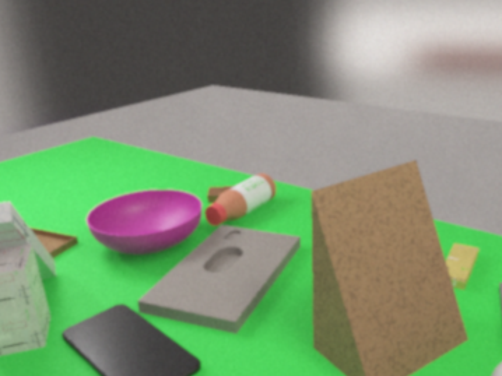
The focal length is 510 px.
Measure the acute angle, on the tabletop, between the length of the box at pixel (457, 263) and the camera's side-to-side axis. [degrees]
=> 58°
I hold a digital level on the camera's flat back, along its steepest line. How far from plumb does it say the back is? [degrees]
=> 22°
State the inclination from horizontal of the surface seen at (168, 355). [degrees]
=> 0°
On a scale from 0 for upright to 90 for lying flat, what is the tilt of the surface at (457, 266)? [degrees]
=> 90°
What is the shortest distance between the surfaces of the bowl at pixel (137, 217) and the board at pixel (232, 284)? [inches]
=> 0.7 inches
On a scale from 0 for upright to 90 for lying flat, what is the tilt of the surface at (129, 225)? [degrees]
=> 58°
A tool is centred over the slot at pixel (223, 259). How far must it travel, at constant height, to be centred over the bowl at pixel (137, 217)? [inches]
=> 5.2 inches
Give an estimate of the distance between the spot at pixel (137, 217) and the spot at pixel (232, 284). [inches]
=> 9.3 inches
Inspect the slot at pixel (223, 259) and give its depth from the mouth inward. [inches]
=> 0.5 inches
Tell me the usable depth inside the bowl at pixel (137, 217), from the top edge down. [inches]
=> 1.8 inches
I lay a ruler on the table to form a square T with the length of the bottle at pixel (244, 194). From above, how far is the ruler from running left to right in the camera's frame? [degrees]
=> 38°
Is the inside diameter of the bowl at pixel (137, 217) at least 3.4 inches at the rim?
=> yes
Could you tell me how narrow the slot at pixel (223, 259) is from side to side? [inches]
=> 1.3 inches
